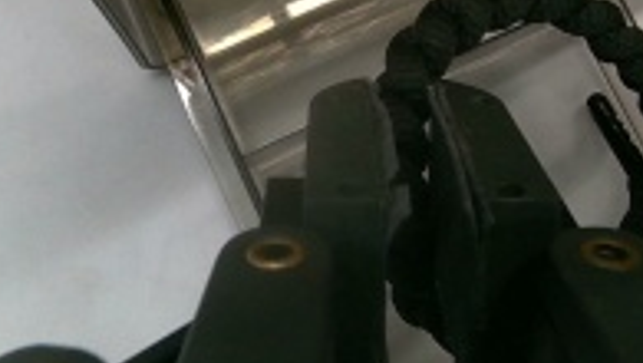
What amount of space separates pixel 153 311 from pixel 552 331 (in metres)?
0.083

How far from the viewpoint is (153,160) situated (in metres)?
0.138

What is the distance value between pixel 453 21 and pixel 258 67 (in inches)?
2.05

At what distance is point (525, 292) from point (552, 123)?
7.3cm

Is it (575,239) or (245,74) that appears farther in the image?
(245,74)

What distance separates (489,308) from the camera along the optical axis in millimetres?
79

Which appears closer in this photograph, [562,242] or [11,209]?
[562,242]

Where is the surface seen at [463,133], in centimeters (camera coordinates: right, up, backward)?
(1.7, 0.6, -8.7)

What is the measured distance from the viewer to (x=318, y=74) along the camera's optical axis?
0.141m

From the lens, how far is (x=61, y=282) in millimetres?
136

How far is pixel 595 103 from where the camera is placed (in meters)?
0.142

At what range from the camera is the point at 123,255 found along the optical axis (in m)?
0.137

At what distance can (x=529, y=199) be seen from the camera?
75 millimetres

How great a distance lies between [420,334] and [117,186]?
6.4cm

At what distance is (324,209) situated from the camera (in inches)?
2.99

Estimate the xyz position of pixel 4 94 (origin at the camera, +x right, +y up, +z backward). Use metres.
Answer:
(-0.061, 0.017, -0.138)

